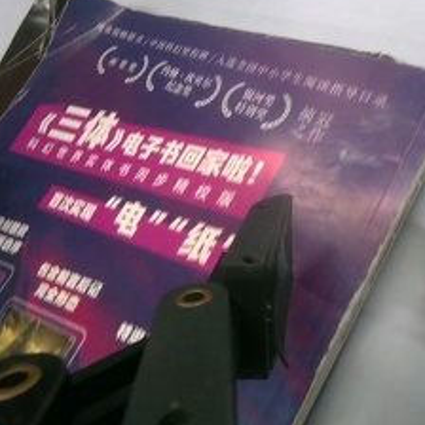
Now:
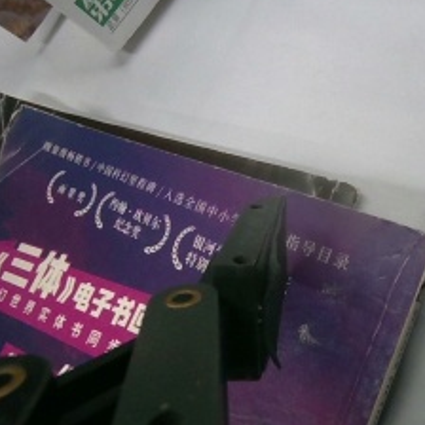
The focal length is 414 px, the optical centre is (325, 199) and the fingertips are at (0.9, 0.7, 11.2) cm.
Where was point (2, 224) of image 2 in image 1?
[52, 90]
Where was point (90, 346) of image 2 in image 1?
[137, 180]
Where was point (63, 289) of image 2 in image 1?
[112, 139]
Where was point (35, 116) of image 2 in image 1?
[90, 0]
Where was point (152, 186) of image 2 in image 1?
[205, 55]
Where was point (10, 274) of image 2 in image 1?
[57, 131]
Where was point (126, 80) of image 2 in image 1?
out of view
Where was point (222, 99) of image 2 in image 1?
out of view
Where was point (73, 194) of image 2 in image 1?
[124, 65]
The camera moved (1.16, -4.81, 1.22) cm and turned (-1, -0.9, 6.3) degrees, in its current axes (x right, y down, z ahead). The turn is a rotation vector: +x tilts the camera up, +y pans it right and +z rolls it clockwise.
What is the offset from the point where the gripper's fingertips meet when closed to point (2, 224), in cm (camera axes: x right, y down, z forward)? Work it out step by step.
Match in image 1: (52, 90)
Lens distortion: small
Without the rotation = (52, 90) rotated by (1, 0.9, -6.3) degrees = (50, 114)
Shift in y = 114 - 224 = -110 px
Pixels from centre = 114 - 199 = -85 px
Depth = (focal length · move down - pixels from centre · move ahead) / shift = (414 · (-4.81) - (-85) · 1.22) / (-110) = (-1991.34 - (-103.7)) / (-110) = -1887.64 / (-110) = 17.2 cm
Right of the camera = (x - centre x) · depth / focal length = (2 - 325) · 17.2 / 414 = -13.4 cm
Down from the camera = (y - centre y) · depth / focal length = (224 - 199) · 17.2 / 414 = 1.0 cm
Offset = (right, down, depth) - fingertips = (-13.4, 1.0, 17.2) - (0.9, 0.7, 11.2) = (-14.3, 0.3, 6.0) cm
Is that point where the fingertips would close? no
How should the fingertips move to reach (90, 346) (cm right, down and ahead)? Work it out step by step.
Match in image 1: (137, 180)
Lens distortion: small
Without the rotation = (137, 180) rotated by (1, 0.9, -6.3) degrees = (143, 193)
Shift in y = 193 - 346 = -153 px
Pixels from centre = 193 - 199 = -6 px
Depth = (focal length · move down - pixels from centre · move ahead) / shift = (414 · (-4.81) - (-6) · 1.22) / (-153) = (-1991.34 - (-7.32)) / (-153) = -1984.02 / (-153) = 13.0 cm
Right of the camera = (x - centre x) · depth / focal length = (90 - 325) · 13.0 / 414 = -7.4 cm
Down from the camera = (y - centre y) · depth / focal length = (346 - 199) · 13.0 / 414 = 4.6 cm
Offset = (right, down, depth) - fingertips = (-7.4, 4.6, 13.0) - (0.9, 0.7, 11.2) = (-8.3, 3.9, 1.8) cm
Is that point where the fingertips would close? no
